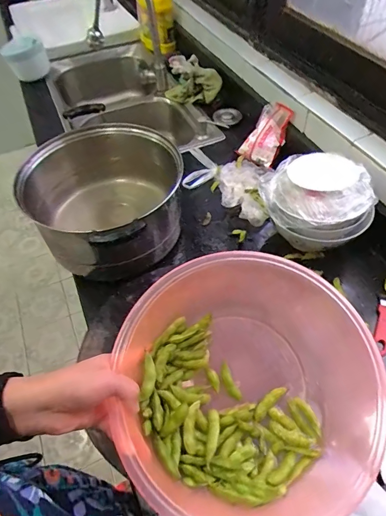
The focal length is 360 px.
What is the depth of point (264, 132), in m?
0.916
